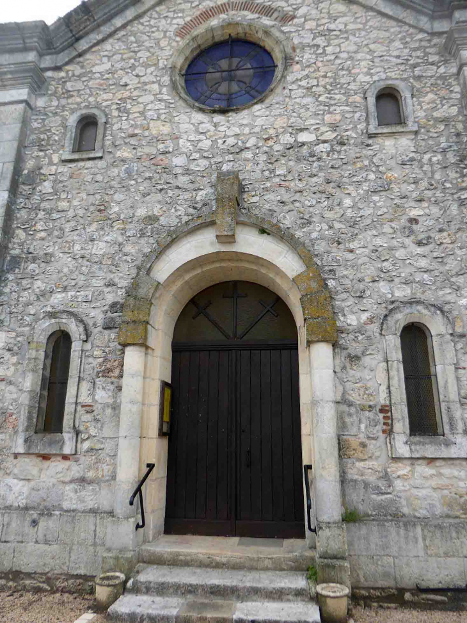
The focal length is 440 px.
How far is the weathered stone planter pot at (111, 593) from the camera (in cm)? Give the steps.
Edges: (106, 572), (106, 610)
Physical size ≈ 34.6 cm
Size in pixels = 610 − 572 = 38 px
Depth = focal length × physical size / size in pixels = 440 × 34.6 / 38 = 400.6 cm
